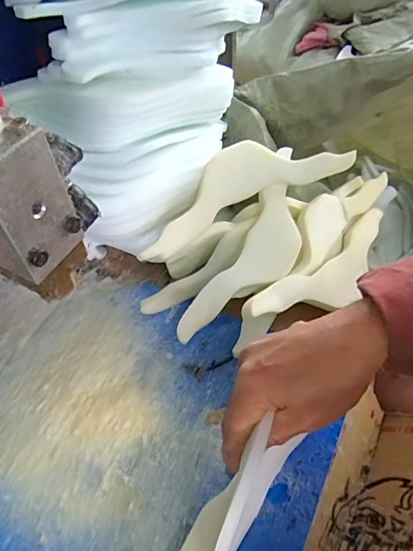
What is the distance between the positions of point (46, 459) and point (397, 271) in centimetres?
33.4

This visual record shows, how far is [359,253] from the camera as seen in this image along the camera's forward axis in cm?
51.8

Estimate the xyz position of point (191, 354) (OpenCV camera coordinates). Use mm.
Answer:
(-16, 83, 456)

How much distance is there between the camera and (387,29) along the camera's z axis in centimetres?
167.6

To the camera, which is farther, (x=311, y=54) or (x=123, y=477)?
(x=311, y=54)

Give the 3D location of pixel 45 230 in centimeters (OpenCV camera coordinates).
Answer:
(-7.1, -2.0, 19.2)

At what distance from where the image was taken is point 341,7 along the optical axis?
5.858ft

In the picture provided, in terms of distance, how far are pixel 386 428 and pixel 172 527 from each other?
10.37 inches

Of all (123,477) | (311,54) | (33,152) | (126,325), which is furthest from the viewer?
(311,54)

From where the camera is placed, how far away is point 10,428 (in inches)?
16.17

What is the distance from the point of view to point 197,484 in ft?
1.238

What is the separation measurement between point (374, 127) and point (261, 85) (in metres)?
0.472

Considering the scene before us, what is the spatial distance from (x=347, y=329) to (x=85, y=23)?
1.117ft

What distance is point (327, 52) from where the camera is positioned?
186.4 centimetres

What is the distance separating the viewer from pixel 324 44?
186.1 cm

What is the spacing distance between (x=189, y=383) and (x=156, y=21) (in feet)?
1.111

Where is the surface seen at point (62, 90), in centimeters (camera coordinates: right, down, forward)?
(-12.9, -16.6, 39.2)

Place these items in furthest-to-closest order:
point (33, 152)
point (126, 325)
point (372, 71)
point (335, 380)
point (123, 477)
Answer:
1. point (372, 71)
2. point (126, 325)
3. point (123, 477)
4. point (335, 380)
5. point (33, 152)

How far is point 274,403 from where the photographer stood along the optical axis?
0.940 ft

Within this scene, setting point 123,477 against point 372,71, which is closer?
point 123,477

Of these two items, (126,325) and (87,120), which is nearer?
(87,120)

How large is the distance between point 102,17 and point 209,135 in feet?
0.544

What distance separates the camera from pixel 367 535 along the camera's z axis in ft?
1.357
